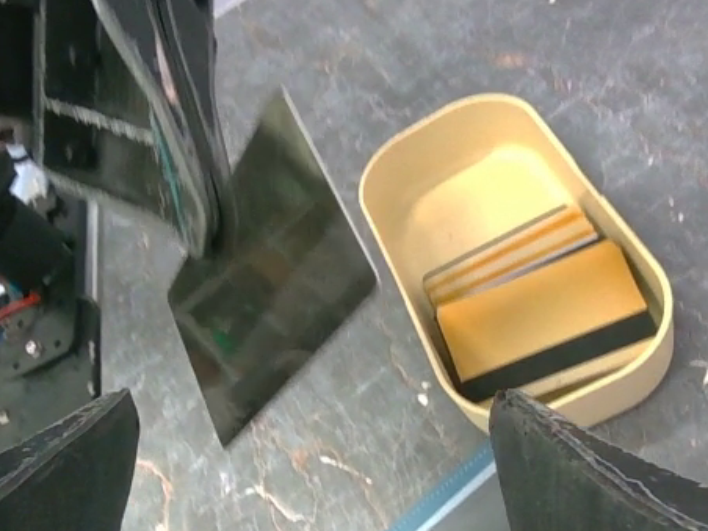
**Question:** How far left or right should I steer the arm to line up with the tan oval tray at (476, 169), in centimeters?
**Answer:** right by 9

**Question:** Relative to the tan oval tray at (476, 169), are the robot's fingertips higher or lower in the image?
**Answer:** lower

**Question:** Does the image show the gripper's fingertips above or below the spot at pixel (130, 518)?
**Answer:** above

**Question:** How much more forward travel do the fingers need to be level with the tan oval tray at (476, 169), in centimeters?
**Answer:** 24

